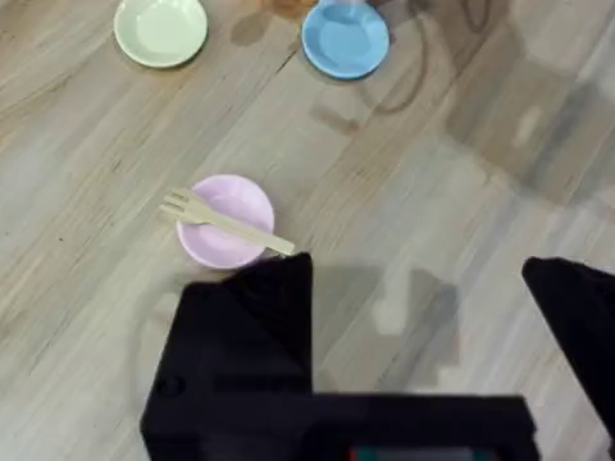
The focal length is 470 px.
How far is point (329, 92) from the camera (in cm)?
42.2
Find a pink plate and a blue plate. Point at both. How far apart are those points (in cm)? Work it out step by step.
Pink plate: pixel (231, 192), depth ≈ 39.2 cm
Blue plate: pixel (345, 33), depth ≈ 42.9 cm
Difference in the image plane ≈ 17.9 cm
Depth difference = 42.9 − 39.2 = 3.7 cm
Straight-line distance = √(difference in the image plane² + depth difference²) = √(17.9² + 3.7²) = 18.3 cm
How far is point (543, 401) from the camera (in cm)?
39.1
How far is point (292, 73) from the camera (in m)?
0.422
